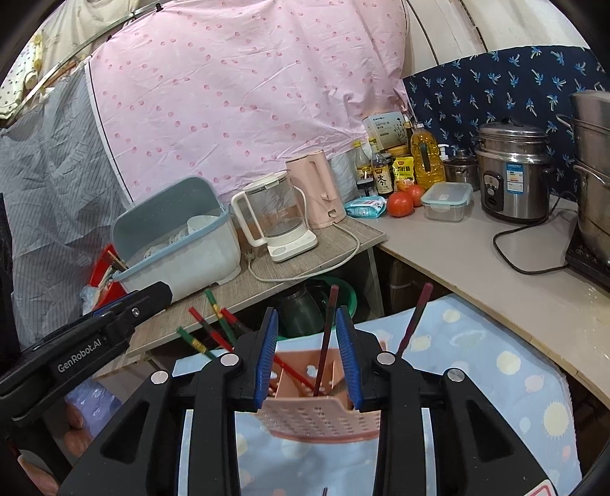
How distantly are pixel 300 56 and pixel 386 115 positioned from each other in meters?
0.47

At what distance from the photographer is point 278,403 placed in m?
0.21

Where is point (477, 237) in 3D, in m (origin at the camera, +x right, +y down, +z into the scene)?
(0.433, -0.048, 0.484)

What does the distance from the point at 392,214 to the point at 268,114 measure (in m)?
0.56

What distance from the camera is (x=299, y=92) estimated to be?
752 millimetres

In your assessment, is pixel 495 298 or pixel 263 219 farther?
pixel 263 219

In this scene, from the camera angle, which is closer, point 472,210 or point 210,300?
point 210,300

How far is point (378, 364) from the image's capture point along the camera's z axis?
0.07 metres

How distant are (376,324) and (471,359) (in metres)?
0.20

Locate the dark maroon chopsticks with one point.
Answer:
(328, 328)

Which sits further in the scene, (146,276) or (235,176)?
(235,176)

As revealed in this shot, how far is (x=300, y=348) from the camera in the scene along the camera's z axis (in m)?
0.44

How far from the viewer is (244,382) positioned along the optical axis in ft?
0.23

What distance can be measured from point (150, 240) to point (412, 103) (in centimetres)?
129.0

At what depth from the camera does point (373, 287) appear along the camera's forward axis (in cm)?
75.0

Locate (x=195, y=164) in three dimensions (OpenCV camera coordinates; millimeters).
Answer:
(-393, -325, 725)

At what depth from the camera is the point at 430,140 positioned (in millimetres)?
658

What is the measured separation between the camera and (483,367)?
10.18 inches
